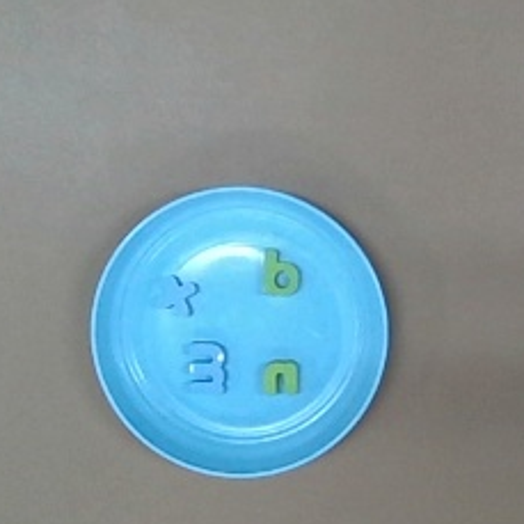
(1) Does the blue plate measure less than 9.8 cm from side to side?
a) No
b) Yes
Solution: a) No
(2) Tell me the distance from the viewpoint to the blue plate.
a) 62 cm
b) 17 cm
c) 40 cm
d) 26 cm
Solution: a) 62 cm
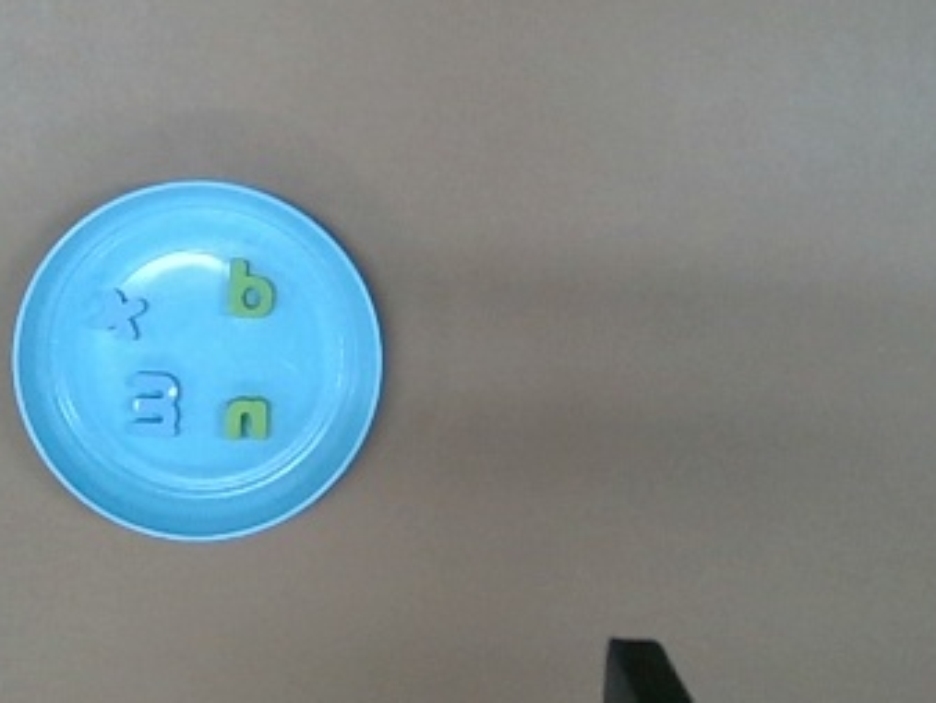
(3) Tell me the distance from the viewpoint to the blue plate.
a) 29 cm
b) 60 cm
Solution: b) 60 cm
